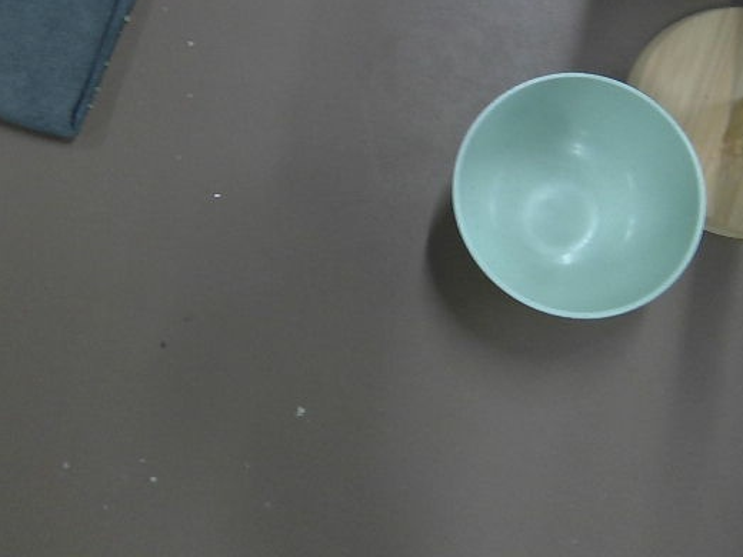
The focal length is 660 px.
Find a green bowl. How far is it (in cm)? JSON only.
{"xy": [579, 189], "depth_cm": 39.7}
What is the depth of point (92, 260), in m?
0.393
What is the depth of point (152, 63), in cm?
41.8
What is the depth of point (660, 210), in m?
0.370
